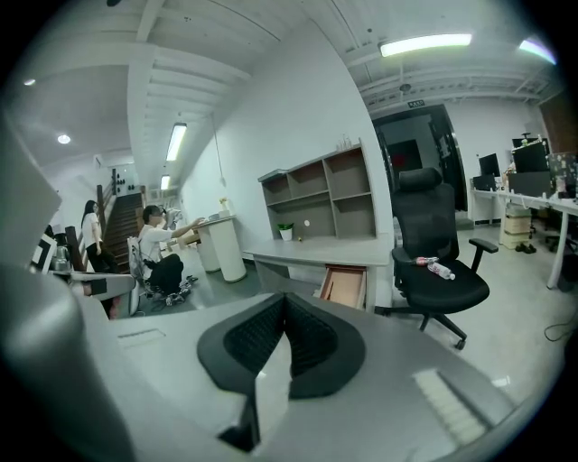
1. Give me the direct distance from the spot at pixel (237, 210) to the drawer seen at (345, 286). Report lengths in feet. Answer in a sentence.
The drawer seen at (345, 286) lies at a distance from the spot at pixel (237, 210) of about 5.5 ft.
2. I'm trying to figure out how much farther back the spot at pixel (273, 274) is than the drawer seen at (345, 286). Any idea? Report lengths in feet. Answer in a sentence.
How much farther the spot at pixel (273, 274) is than the drawer seen at (345, 286) from the camera: 2.0 ft.
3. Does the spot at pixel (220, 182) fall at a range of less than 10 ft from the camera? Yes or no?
yes
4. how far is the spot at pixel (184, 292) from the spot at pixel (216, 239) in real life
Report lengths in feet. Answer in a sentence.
Measured point to point, the spot at pixel (216, 239) and the spot at pixel (184, 292) are 2.5 ft apart.
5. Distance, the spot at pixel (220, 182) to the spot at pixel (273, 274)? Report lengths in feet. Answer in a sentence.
The direct distance between the spot at pixel (220, 182) and the spot at pixel (273, 274) works out to 5.5 ft.
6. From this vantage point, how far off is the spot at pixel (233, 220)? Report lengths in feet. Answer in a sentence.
From the viewpoint of this photo, the spot at pixel (233, 220) is 6.6 ft away.
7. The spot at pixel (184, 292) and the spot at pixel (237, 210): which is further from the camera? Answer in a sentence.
When the spot at pixel (184, 292) and the spot at pixel (237, 210) are compared by camera distance, the farther is the spot at pixel (237, 210).
